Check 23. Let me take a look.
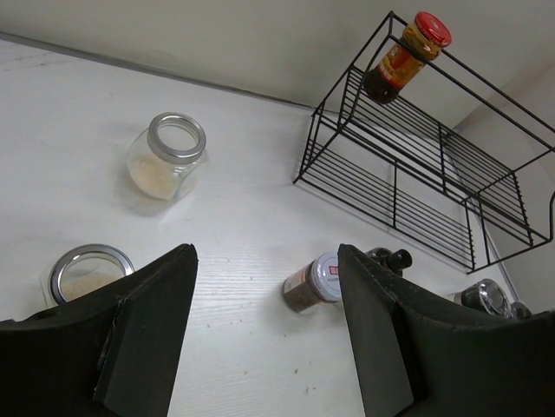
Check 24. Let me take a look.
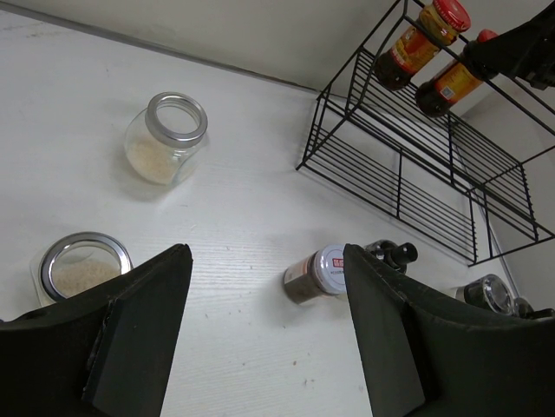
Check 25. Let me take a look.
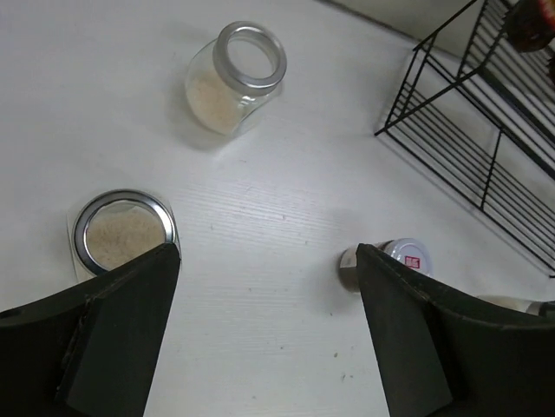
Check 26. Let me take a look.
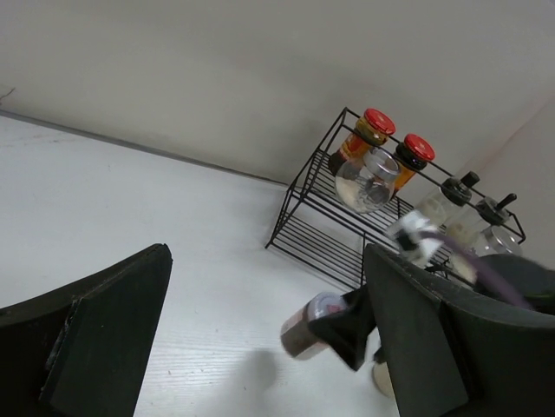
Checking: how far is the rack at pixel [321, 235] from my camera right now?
About 75.8 cm
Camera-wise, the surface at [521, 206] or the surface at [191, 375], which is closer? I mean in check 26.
The surface at [191, 375]
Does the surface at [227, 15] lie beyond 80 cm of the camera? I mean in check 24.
No
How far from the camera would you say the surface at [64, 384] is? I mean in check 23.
About 6.1 cm
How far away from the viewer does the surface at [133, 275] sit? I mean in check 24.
About 10.3 cm
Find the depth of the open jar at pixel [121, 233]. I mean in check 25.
About 32.0 cm
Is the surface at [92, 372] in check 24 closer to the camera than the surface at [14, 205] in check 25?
Yes
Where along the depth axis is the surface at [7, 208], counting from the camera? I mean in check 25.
About 29.9 cm
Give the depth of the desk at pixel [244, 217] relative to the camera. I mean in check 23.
About 52.2 cm
